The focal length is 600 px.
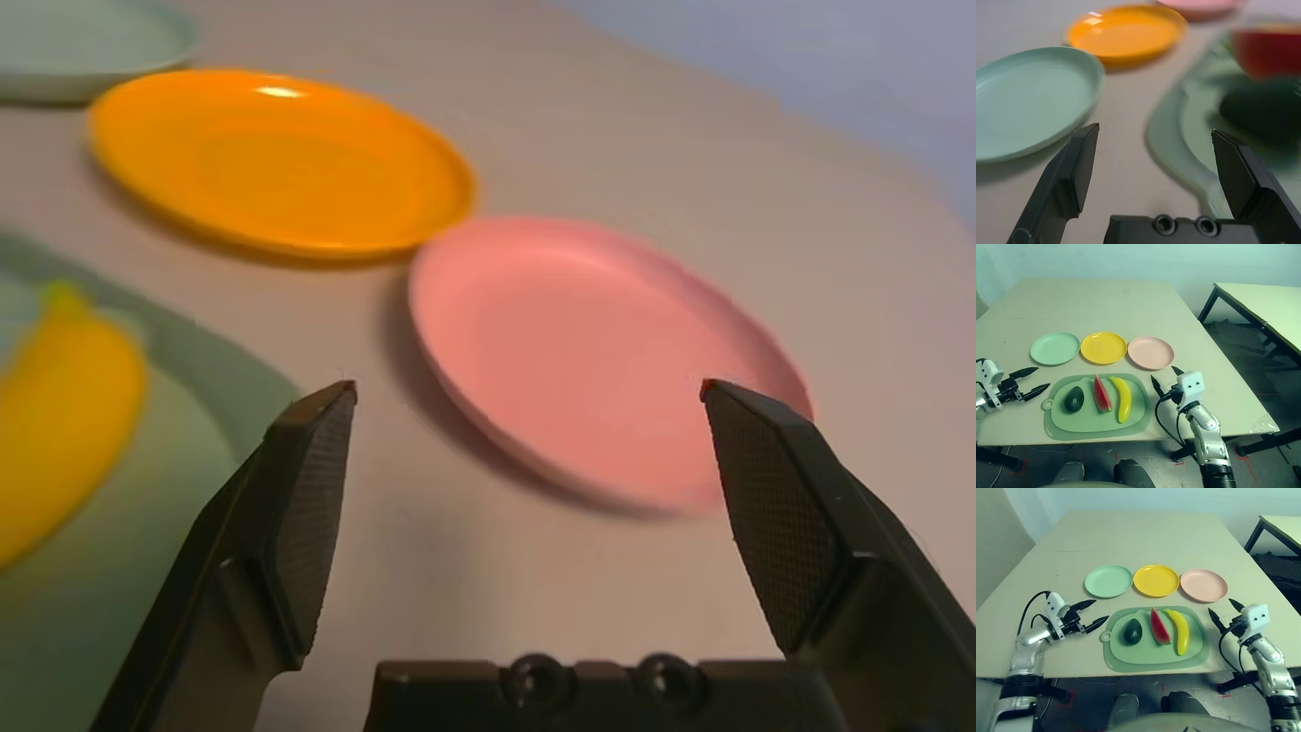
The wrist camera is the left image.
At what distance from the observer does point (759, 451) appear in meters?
0.103

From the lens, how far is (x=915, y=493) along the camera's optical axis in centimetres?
27.9

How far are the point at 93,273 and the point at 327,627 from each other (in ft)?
0.593

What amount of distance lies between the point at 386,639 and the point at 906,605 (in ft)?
0.453

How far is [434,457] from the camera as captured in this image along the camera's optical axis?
0.227 metres

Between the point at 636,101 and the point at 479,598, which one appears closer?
the point at 479,598

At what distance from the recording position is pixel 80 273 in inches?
9.70

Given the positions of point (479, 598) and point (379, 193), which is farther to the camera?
point (379, 193)

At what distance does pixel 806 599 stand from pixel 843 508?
0.014 metres

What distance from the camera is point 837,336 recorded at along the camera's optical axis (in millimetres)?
373

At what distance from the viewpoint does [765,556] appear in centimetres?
9.8

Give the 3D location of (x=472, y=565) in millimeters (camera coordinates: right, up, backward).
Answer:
(-2, -66, -198)

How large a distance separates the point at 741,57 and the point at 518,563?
0.781m

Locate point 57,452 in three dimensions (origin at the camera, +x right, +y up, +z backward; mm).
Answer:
(-122, -25, -172)

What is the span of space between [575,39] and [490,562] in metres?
0.712

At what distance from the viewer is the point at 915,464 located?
297 millimetres

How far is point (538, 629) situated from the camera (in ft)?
0.611

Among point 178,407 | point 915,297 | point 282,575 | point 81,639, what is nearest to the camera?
point 282,575

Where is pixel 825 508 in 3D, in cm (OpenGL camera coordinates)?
(4.8, -2.0, -8.3)

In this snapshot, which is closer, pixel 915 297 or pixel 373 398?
pixel 373 398

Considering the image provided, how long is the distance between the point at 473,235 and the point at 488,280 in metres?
0.025

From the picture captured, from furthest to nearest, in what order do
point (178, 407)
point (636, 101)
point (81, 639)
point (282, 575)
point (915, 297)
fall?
point (636, 101)
point (915, 297)
point (178, 407)
point (81, 639)
point (282, 575)

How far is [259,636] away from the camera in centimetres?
8.4
